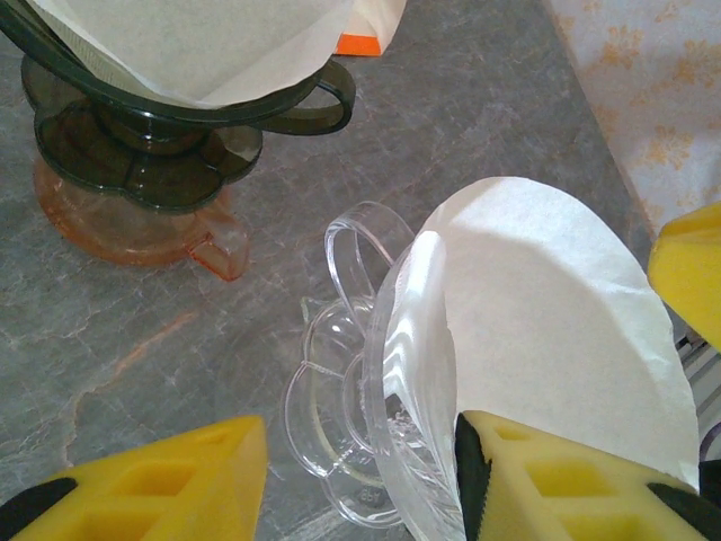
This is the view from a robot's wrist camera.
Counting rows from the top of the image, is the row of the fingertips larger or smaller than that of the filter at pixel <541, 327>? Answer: larger
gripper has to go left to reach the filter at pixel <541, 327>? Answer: no
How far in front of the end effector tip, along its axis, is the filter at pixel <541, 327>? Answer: 6 centimeters
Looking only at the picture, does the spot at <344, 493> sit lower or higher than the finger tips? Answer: lower
